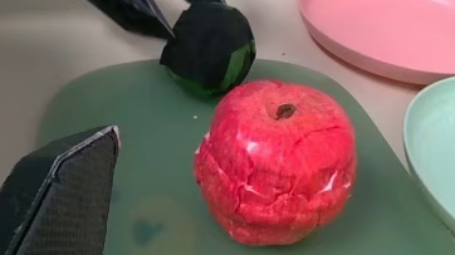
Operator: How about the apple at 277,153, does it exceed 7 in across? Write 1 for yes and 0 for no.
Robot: 0
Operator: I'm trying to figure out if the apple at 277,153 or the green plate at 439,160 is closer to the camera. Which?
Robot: Pretty sure it's the apple.
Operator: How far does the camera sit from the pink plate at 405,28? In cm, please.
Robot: Maybe 44.9 cm.
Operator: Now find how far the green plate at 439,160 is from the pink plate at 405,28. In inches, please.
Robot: Close to 7.2 in.
